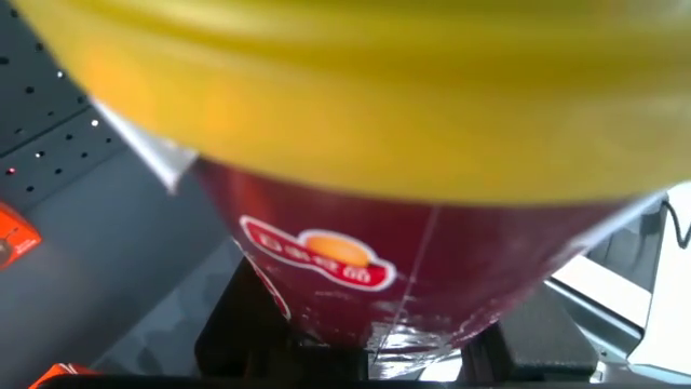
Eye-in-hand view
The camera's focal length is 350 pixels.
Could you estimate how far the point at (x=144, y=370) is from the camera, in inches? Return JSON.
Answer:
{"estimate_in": 9.5}
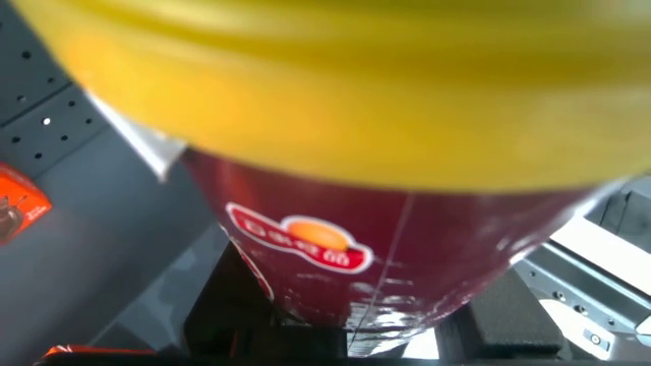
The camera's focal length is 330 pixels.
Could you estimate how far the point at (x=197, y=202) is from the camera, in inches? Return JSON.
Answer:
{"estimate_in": 11.3}
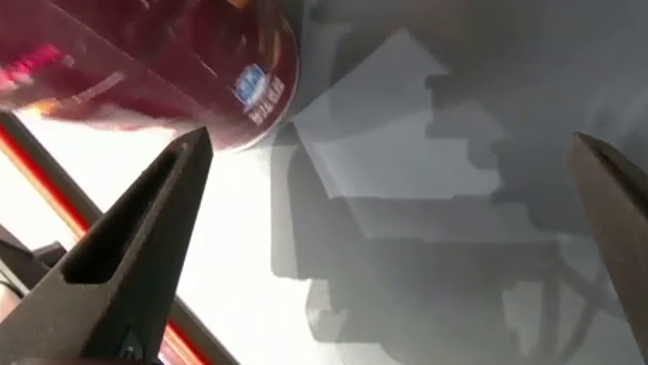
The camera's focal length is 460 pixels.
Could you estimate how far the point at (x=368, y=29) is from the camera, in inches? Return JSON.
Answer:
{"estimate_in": 7.2}
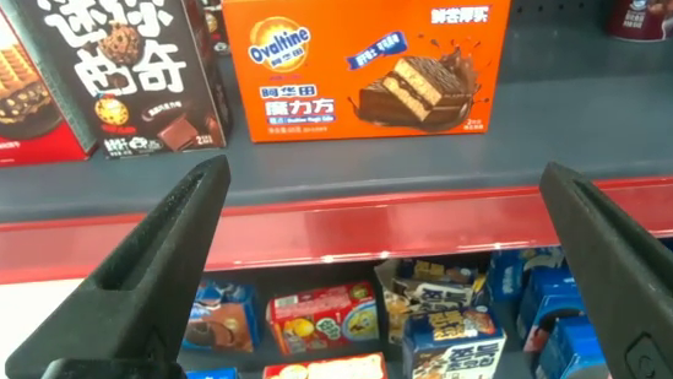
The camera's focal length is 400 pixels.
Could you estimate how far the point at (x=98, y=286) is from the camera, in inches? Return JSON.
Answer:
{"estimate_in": 3.1}
